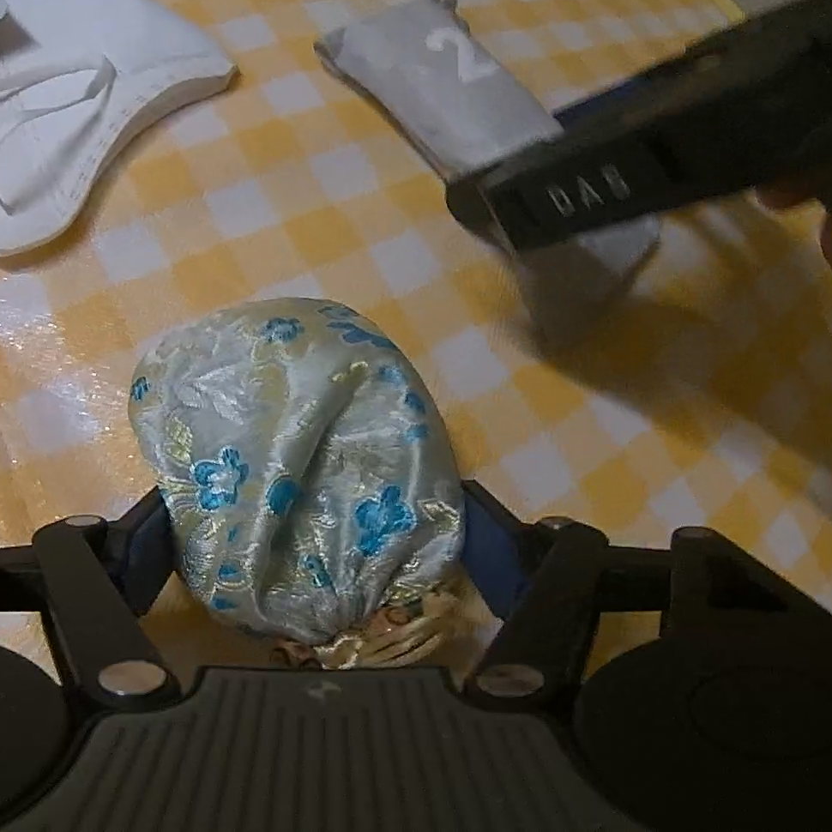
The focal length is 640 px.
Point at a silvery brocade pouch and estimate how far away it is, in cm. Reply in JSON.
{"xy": [302, 463], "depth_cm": 13.3}
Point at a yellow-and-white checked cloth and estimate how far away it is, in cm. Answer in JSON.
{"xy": [237, 197], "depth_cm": 20.3}
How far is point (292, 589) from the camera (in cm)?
12.5
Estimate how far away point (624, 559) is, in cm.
9.0
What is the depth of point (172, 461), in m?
0.138
